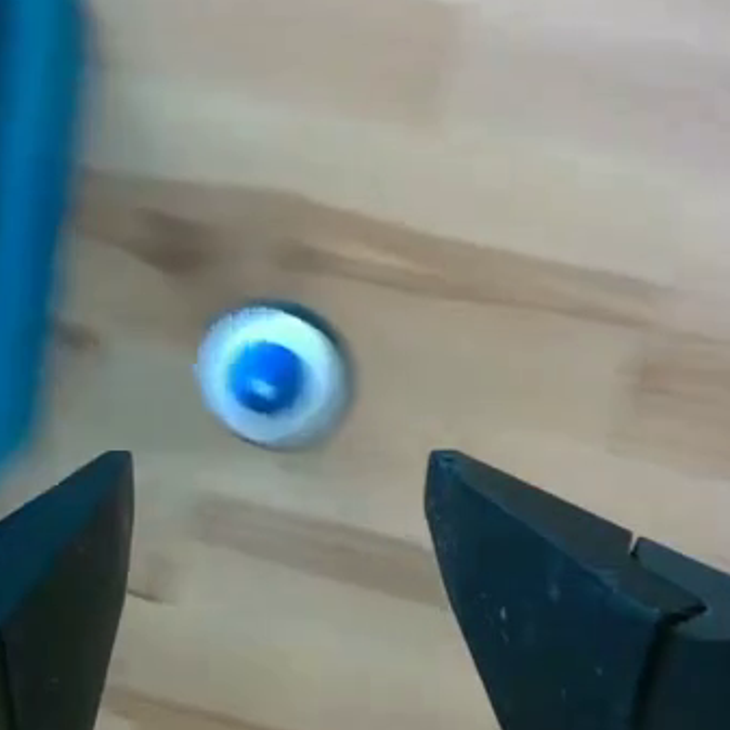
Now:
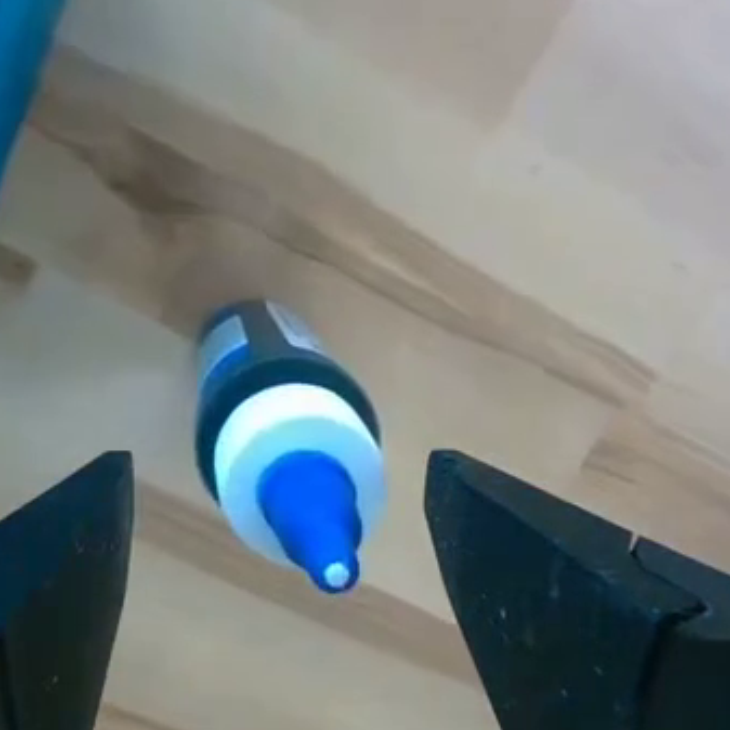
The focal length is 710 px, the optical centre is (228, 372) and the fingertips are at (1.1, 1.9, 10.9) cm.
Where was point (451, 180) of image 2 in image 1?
[415, 178]
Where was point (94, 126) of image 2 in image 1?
[118, 220]
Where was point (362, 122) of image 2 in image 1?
[327, 155]
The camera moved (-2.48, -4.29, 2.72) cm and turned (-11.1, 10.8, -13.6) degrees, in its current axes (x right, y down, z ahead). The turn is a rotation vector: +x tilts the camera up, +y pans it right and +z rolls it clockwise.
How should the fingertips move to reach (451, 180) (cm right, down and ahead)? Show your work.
Same point in image 1: (415, 178)
Lens distortion: small
Corrected for the turn = (415, 178) rotated by (11.1, -10.8, 13.6) degrees = (343, 68)
Parallax in y = 68 - 180 = -112 px
Pixels from centre = 68 - 372 = -304 px
Depth = (focal length * move down - pixels from centre * move ahead) / parallax = (710 * (-4.29) - (-304) * 2.72) / (-112) = (-3045.9 - (-826.88)) / (-112) = -2219.02 / (-112) = 19.8 cm
Right of the camera = (x - centre x) * depth / focal length = (451 - 228) * 19.8 / 710 = 6.2 cm
Down from the camera = (y - centre y) * depth / focal length = (180 - 372) * 19.8 / 710 = -5.4 cm
From the fingertips = (right, down, depth) - fingertips = (6.2, -5.4, 19.8) - (1.1, 1.9, 10.9) = (5.1, -7.3, 8.9) cm
Between the fingers? no
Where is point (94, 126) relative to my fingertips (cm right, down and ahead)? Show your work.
Same point in image 1: (118, 220)
Lens distortion: small
Corrected for the turn = (118, 220) rotated by (11.1, -10.8, 13.6) degrees = (25, 16)
Parallax in y = 16 - 126 = -110 px
Pixels from centre = 16 - 372 = -356 px
Depth = (focal length * move down - pixels from centre * move ahead) / parallax = (710 * (-4.29) - (-356) * 2.72) / (-110) = (-3045.9 - (-968.32)) / (-110) = -2077.58 / (-110) = 18.9 cm
Right of the camera = (x - centre x) * depth / focal length = (94 - 228) * 18.9 / 710 = -3.6 cm
Down from the camera = (y - centre y) * depth / focal length = (126 - 372) * 18.9 / 710 = -6.5 cm
From the fingertips = (right, down, depth) - fingertips = (-3.6, -6.5, 18.9) - (1.1, 1.9, 10.9) = (-4.7, -8.4, 8.0) cm
Between the fingers? no
